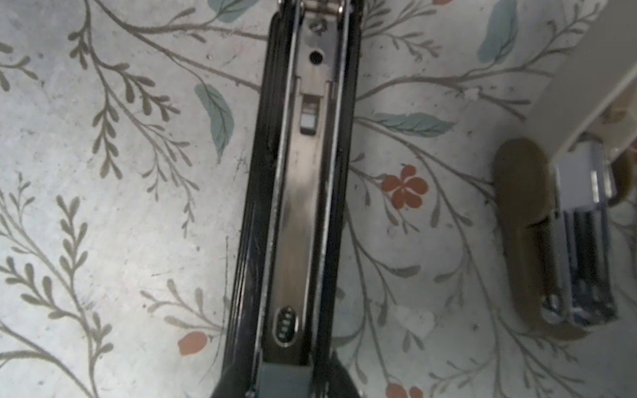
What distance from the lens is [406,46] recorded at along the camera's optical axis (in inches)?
5.15

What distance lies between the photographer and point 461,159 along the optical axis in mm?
134

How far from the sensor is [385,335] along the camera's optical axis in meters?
0.133

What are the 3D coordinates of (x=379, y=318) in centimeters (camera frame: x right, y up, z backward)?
(2.1, -4.0, -13.3)

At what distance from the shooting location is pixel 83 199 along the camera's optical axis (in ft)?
0.399

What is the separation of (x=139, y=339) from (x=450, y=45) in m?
0.149

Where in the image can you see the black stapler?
(304, 202)

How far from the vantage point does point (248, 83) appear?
0.126 meters

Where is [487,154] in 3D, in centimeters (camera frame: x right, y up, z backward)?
(6.0, 1.5, -13.5)

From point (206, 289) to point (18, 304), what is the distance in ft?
0.220

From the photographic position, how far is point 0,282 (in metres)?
0.120

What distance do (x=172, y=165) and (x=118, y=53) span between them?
43 mm

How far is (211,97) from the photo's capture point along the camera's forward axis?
125 mm

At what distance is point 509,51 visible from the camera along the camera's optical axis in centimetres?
13.4

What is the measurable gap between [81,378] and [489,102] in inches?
6.82
